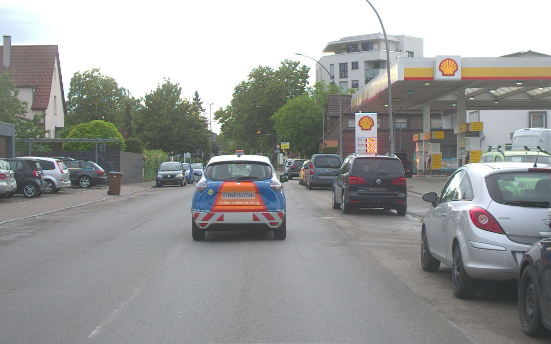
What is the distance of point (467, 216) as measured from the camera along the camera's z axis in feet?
34.1

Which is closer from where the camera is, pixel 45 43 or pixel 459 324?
pixel 459 324

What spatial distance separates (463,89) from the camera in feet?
177

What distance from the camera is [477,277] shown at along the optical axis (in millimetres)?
10100

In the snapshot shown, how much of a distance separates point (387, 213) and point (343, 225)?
16.2 ft

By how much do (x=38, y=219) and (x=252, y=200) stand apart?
10668 mm

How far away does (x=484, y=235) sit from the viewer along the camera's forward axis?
9.92 m

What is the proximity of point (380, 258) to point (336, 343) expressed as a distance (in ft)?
22.1

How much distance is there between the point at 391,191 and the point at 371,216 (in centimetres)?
105

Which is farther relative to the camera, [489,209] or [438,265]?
[438,265]

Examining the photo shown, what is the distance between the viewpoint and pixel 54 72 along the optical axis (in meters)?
77.1

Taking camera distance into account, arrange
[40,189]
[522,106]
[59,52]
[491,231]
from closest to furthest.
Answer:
[491,231] → [40,189] → [522,106] → [59,52]

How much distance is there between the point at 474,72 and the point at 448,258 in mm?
35783

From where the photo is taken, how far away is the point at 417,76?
152 ft

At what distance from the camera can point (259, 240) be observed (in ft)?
57.8

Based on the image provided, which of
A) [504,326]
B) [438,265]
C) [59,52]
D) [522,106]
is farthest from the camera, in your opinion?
[59,52]

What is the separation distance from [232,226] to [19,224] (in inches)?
362

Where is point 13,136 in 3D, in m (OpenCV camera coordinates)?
(-13.91, -1.72, 52.68)

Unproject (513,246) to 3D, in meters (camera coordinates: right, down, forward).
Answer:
(2.41, 0.78, 9.91)

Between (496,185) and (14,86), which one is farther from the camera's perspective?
(14,86)

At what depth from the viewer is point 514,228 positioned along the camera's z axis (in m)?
9.92

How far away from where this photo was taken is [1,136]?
49.5 metres

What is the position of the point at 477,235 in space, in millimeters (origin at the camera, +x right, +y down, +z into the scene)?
(2085, 680, 10074)
